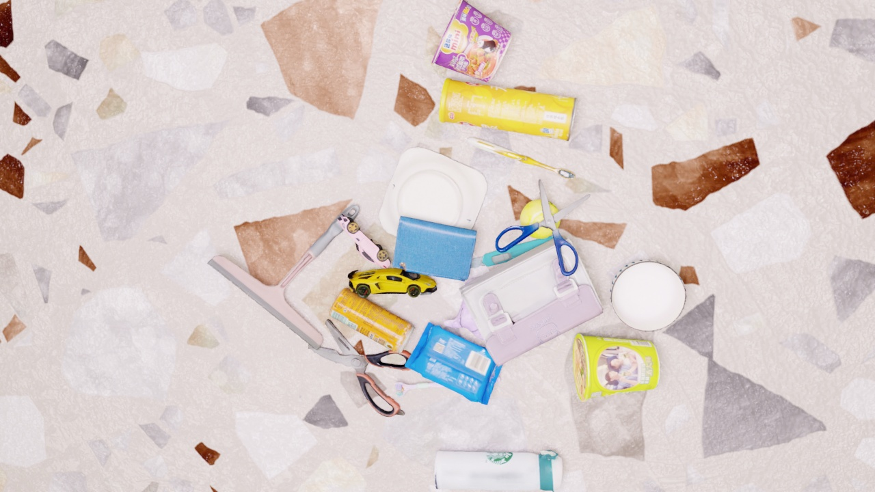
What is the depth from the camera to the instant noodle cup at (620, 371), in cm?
104.2
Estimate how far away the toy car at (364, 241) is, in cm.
107.3
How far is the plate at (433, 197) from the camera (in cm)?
106.9
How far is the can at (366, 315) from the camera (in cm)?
110.6
